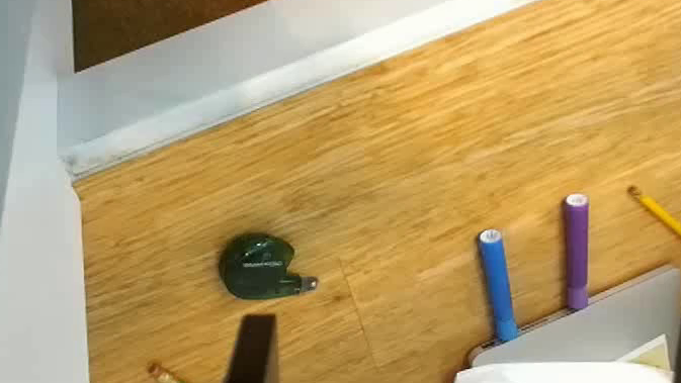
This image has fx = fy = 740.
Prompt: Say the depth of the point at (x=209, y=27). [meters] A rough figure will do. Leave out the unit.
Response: 0.59

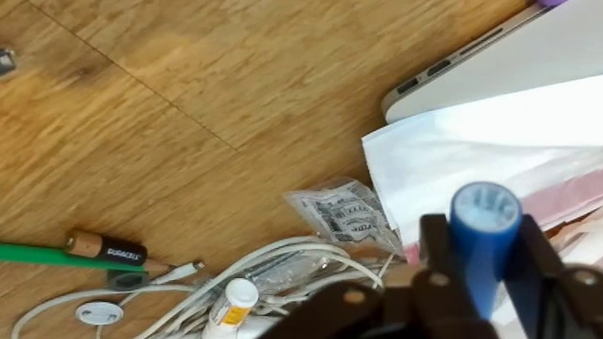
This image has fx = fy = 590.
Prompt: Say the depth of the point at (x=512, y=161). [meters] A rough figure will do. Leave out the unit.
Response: 0.35

